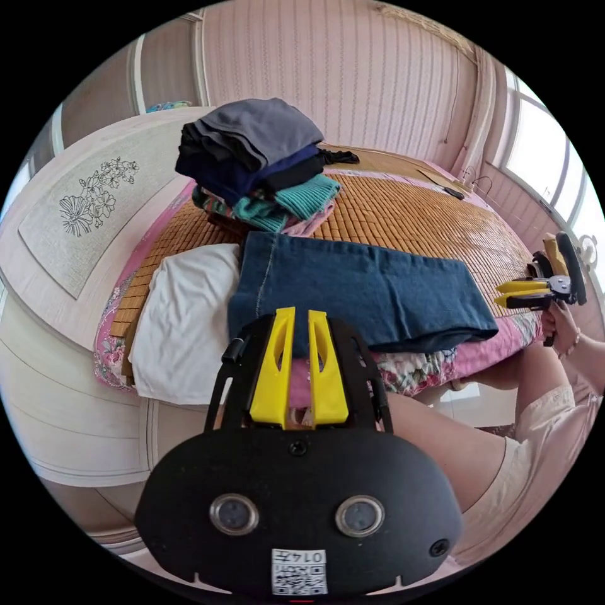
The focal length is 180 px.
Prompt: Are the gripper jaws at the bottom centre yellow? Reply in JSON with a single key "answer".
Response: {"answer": "yes"}

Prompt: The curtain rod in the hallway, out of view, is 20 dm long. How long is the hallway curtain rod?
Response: 20 dm

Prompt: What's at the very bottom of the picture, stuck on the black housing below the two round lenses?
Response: It's a white label with a QR code on it.

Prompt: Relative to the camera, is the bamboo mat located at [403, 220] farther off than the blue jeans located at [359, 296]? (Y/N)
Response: Y

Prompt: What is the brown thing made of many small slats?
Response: a woven bamboo-style mat

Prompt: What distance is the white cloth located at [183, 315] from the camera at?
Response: About 31.4 centimetres

